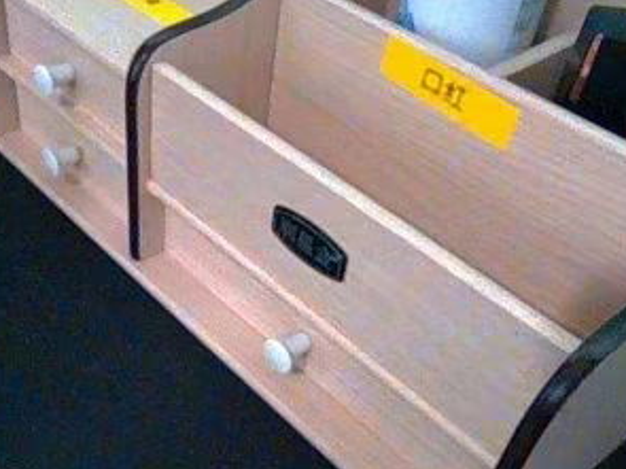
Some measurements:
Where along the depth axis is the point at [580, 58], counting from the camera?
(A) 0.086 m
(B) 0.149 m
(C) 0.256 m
C
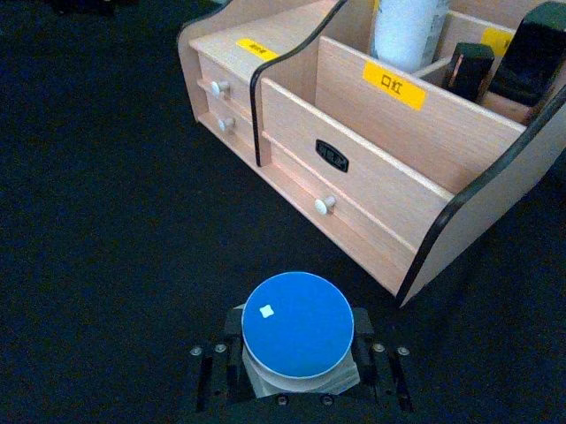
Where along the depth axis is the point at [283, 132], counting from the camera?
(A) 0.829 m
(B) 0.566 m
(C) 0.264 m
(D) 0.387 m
C
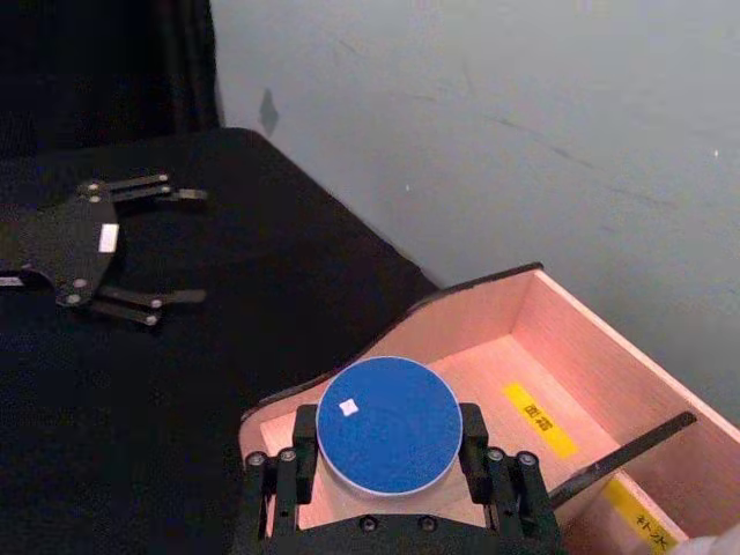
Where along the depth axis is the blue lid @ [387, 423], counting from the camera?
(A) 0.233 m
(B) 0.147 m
B
